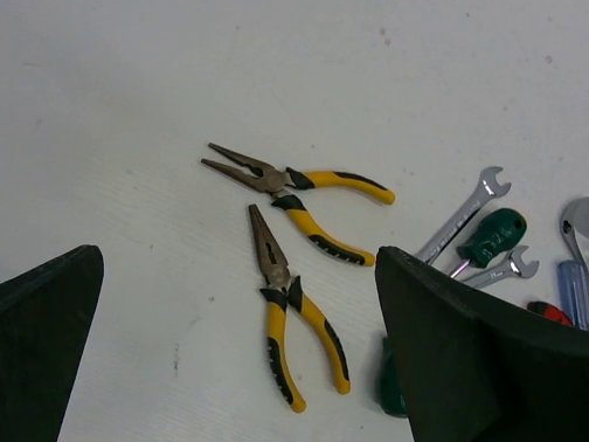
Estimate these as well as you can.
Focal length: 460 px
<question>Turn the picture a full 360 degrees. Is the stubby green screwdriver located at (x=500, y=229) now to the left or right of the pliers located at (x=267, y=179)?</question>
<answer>Right</answer>
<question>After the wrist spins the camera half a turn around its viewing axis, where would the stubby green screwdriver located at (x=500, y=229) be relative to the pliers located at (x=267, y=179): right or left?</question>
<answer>Left</answer>
